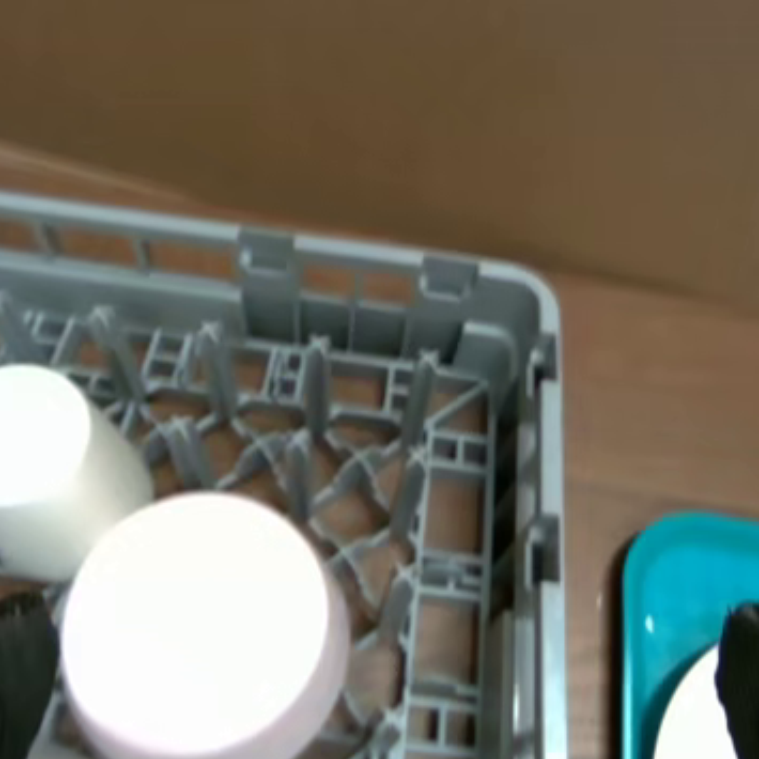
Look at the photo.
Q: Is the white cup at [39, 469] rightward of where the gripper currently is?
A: No
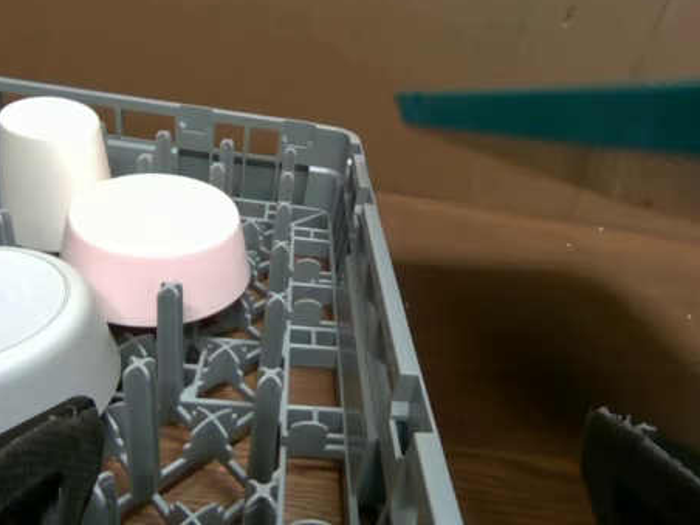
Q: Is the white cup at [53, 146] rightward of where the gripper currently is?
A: No
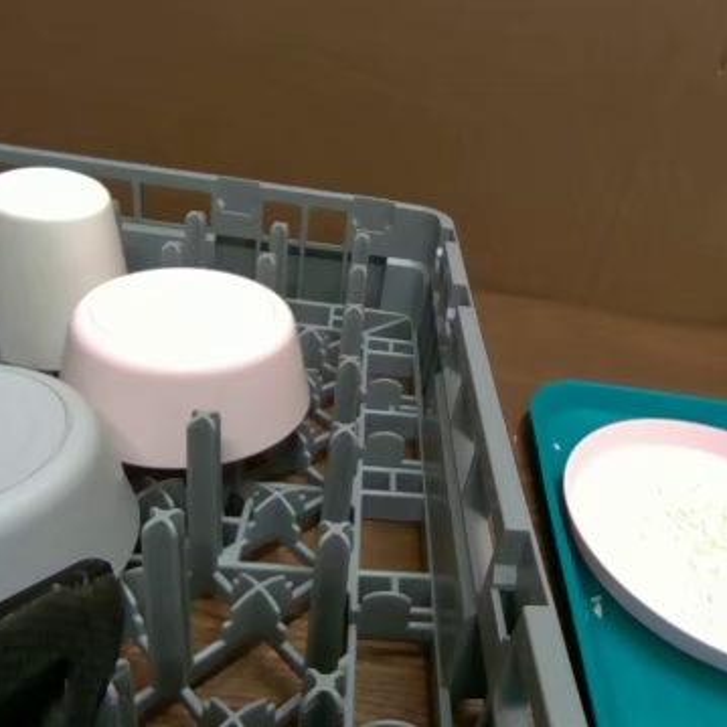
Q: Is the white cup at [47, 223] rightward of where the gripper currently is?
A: No
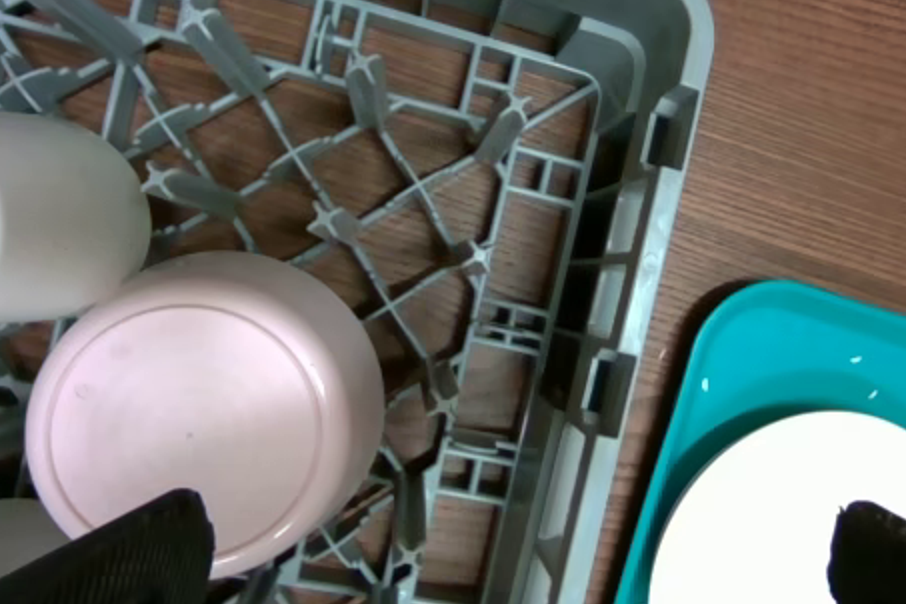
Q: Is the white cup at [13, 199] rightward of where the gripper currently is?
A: No
